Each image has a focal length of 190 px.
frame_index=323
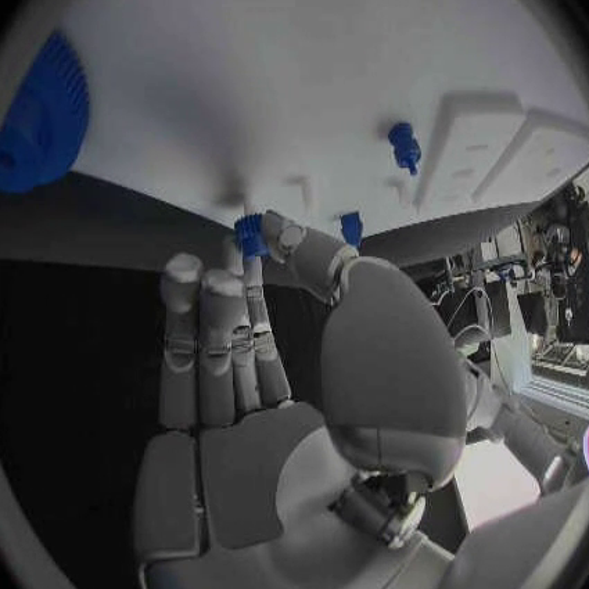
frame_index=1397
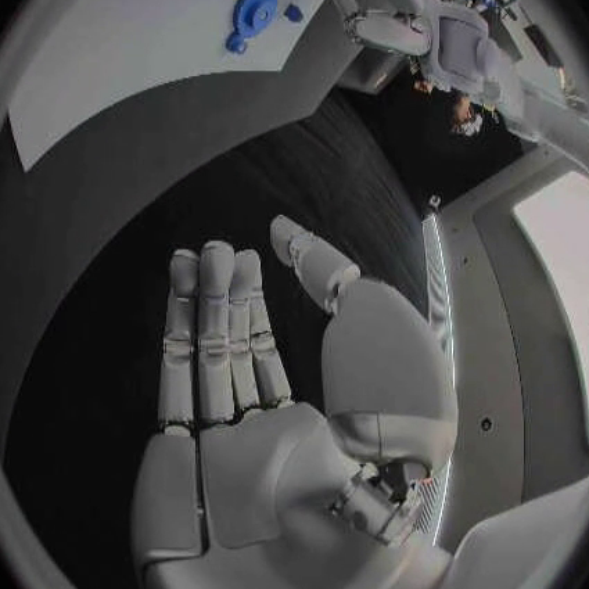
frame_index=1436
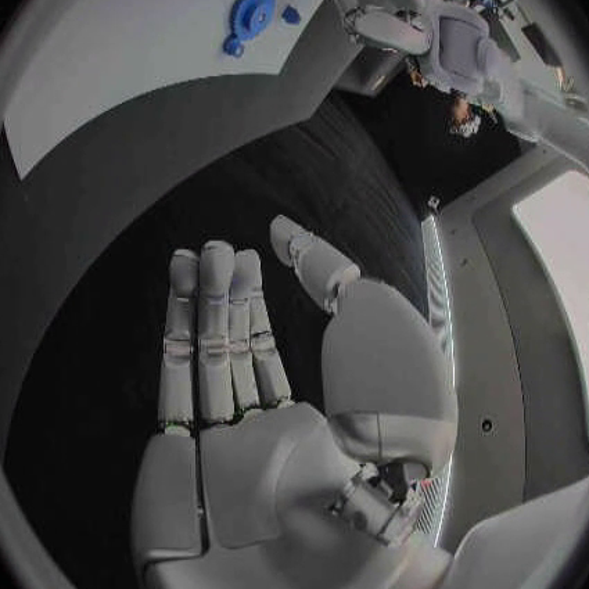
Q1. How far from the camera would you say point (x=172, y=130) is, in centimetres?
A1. 17.6 centimeters

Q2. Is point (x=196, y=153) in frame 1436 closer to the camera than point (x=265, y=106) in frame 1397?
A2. yes

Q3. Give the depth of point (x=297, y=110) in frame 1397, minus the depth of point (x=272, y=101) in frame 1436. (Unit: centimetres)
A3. 16.4 centimeters

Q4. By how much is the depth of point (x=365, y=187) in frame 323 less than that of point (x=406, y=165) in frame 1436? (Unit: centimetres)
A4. 214.8 centimeters

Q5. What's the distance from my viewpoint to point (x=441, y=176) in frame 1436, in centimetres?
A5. 214.2 centimeters

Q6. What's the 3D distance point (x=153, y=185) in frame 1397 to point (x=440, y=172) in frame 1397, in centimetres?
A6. 338.6 centimeters

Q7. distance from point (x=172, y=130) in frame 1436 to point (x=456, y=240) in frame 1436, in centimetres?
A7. 314.6 centimeters

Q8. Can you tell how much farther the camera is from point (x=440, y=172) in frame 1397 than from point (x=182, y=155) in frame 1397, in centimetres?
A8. 187.8 centimeters

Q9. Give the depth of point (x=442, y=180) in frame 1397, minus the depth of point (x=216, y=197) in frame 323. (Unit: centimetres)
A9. 205.8 centimeters

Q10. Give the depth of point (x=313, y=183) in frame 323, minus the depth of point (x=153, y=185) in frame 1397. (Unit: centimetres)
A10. -9.9 centimeters

